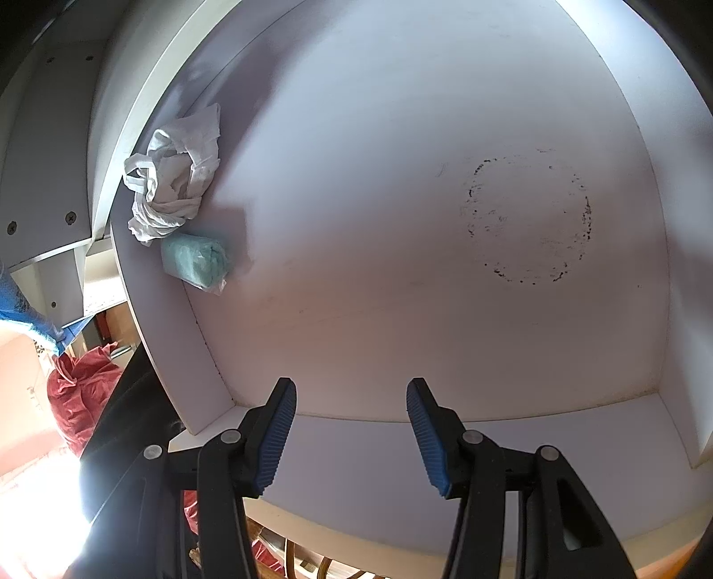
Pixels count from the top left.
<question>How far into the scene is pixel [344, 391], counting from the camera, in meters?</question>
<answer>Seen from the camera, pixel [344, 391] lies at a depth of 0.308 meters.</answer>
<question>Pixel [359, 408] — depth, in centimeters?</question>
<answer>Pixel [359, 408] lies at roughly 30.4 centimeters from the camera.</answer>
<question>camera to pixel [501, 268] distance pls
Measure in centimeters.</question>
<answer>From where the picture was taken, pixel [501, 268] is about 18.6 centimeters away.</answer>
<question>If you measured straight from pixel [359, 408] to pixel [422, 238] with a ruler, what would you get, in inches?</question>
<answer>Measured point to point, pixel [359, 408] and pixel [422, 238] are 7.9 inches apart.</answer>
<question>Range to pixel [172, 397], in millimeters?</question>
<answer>In camera coordinates, pixel [172, 397] has a depth of 369 millimeters.</answer>
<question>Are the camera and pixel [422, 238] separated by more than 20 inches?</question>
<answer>No</answer>
